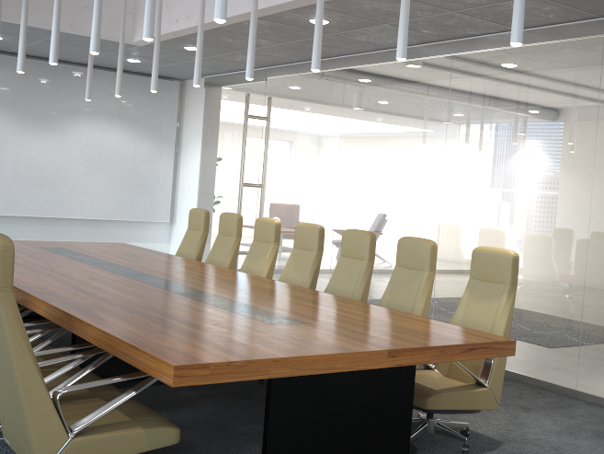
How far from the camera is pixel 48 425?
4024 millimetres

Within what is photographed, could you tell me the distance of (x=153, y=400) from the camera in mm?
6535

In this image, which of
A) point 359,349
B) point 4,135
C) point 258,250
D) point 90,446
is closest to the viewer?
point 90,446

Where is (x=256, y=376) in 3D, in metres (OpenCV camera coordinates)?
(-0.22, 0.72, 4.00)

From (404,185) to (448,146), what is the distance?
834mm

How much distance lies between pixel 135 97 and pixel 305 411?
416 inches

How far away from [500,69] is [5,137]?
8.14m

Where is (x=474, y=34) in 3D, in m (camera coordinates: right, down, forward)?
(1.83, -2.03, 8.47)

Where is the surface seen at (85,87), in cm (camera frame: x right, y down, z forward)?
(-354, -229, 1360)

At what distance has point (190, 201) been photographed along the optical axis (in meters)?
14.2

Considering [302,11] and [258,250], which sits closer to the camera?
[302,11]

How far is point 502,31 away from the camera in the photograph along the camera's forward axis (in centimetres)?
821

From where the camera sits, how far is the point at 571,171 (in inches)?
295

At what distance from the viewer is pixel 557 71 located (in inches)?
302

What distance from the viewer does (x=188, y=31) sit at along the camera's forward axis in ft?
32.0

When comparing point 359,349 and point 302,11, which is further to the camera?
point 302,11

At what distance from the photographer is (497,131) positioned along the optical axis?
8.30 metres

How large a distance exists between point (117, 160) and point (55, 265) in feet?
22.4

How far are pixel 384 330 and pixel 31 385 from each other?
82.7 inches

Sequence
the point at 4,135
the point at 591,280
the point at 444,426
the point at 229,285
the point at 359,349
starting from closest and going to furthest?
the point at 359,349
the point at 444,426
the point at 229,285
the point at 591,280
the point at 4,135

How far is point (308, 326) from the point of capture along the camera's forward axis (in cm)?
505

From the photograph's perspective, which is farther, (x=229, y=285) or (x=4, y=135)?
(x=4, y=135)

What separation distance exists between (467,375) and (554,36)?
12.3 feet
